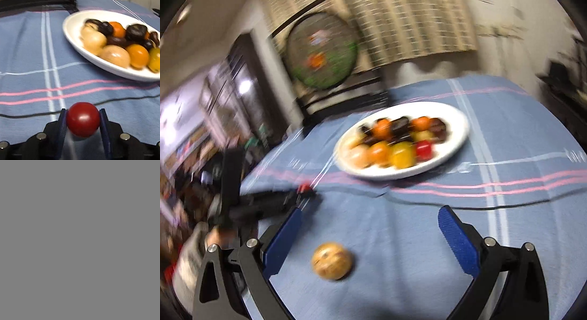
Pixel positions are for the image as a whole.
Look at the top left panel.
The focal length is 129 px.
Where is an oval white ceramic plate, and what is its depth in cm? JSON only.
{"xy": [121, 70], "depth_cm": 15.7}
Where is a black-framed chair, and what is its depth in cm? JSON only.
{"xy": [19, 2], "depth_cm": 30.9}
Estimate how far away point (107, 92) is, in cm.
17.2
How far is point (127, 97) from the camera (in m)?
0.17
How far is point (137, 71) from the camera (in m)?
0.20
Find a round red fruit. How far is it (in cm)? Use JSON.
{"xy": [83, 119], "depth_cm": 10.3}
